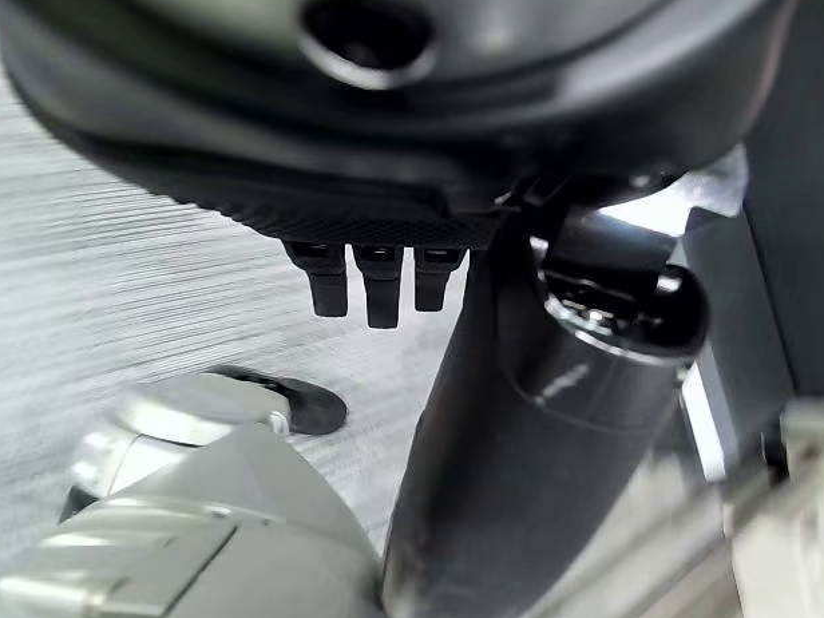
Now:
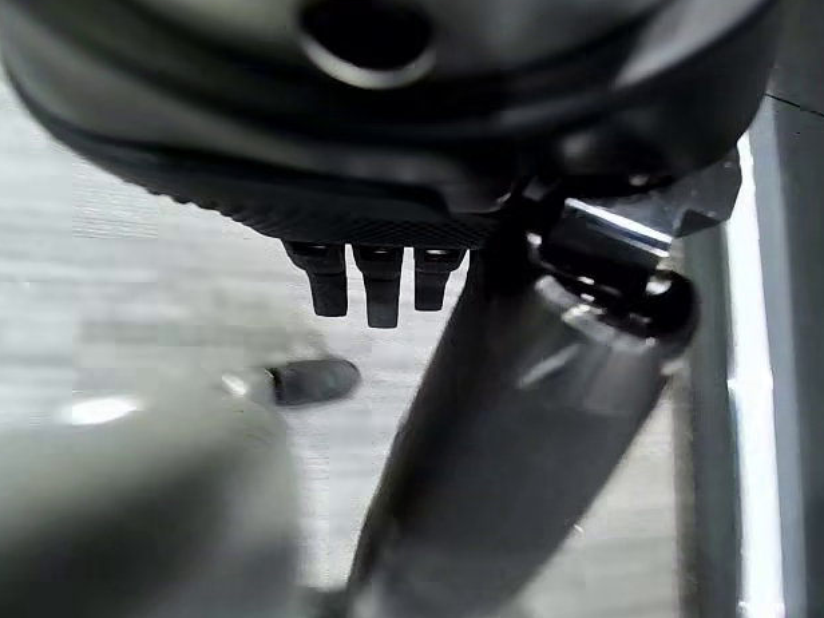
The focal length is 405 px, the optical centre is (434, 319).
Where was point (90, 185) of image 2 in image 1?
out of view
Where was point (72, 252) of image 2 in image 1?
out of view
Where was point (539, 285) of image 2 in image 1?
moved
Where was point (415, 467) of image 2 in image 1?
on the gripper
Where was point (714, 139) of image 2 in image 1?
on the gripper
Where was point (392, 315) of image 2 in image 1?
on the gripper
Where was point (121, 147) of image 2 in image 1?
on the gripper
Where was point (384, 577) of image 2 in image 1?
on the gripper
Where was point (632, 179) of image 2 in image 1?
on the gripper
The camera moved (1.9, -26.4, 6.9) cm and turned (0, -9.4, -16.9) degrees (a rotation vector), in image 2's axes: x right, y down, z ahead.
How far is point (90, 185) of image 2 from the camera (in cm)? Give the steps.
In image 1: out of view, so can't triangulate
Estimated depth ≈ 51.2 cm
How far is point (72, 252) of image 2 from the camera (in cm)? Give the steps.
In image 1: out of view, so can't triangulate
Estimated depth ≈ 51.0 cm
